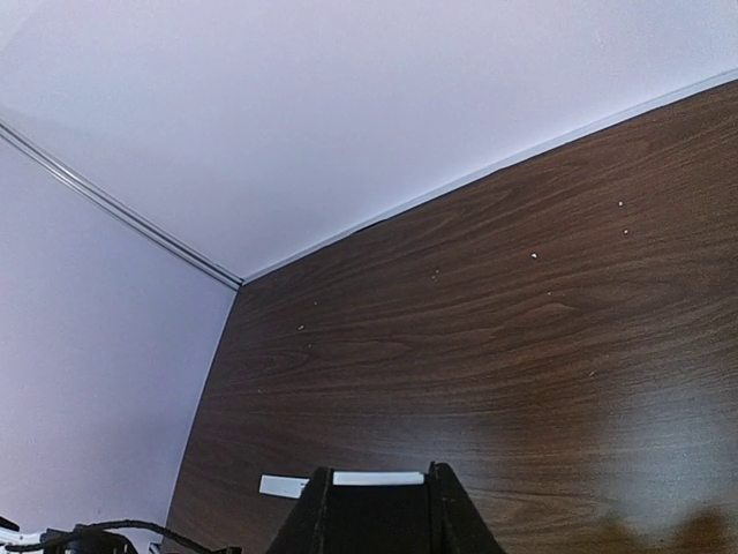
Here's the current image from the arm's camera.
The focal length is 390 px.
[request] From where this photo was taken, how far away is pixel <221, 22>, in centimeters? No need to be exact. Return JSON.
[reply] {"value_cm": 42}
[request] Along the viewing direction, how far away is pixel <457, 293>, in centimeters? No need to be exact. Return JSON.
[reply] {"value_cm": 46}
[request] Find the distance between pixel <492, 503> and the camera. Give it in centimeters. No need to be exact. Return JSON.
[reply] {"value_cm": 30}
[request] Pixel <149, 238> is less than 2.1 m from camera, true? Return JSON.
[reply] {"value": true}
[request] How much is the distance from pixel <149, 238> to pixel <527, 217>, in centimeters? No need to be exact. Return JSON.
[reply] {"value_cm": 87}
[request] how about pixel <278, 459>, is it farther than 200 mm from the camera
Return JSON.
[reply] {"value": true}
